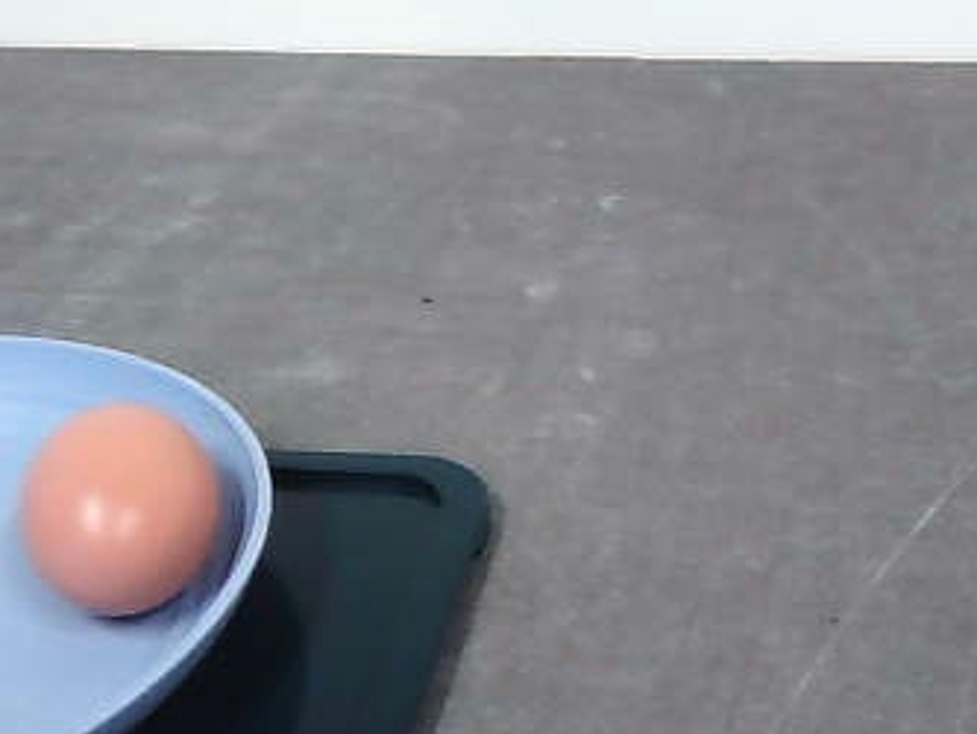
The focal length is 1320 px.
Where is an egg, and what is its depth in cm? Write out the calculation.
Position in the image: (118, 512)
Edge pixels: (47, 582), (192, 436)
Span in the image = √((192 - 47)² + (582 - 436)²) = 206 px
True span ≈ 4.5 cm
Distance = focal length × true span / span in the image = 1320 × 4.5 / 206 = 28.8 cm
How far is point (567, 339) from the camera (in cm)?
44.2
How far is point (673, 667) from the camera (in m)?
0.307
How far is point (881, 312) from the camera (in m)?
0.457
